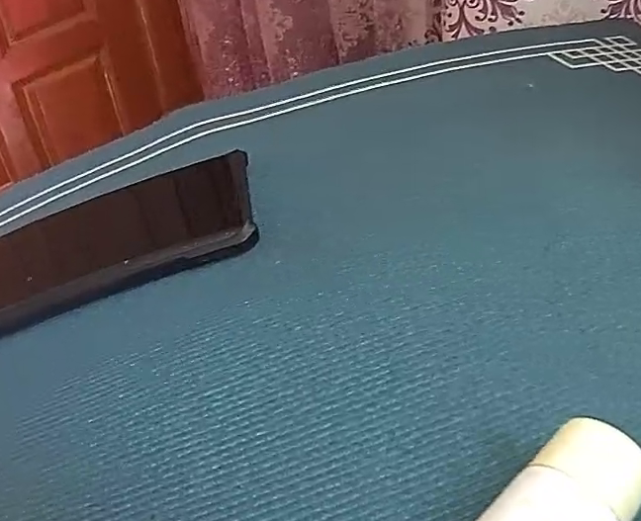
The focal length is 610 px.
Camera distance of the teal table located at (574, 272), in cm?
18.1 cm

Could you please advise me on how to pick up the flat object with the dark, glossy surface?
Gently, by its edges.

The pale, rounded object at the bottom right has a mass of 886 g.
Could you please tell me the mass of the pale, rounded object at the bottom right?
886 g.

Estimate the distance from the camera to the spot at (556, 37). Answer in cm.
37.6 cm

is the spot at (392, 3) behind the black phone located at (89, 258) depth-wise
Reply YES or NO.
YES

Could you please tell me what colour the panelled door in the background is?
Reddish-brown.

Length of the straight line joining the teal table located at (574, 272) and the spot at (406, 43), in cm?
51.4 cm

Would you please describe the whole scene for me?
A textured surface with a pair of pale border lines fills most of the view, with a dark, glossy rectangular object lying at the left. Part of a pale, rounded object shows at the bottom right. Behind the surface are a panelled reddish-brown door and patterned curtains.

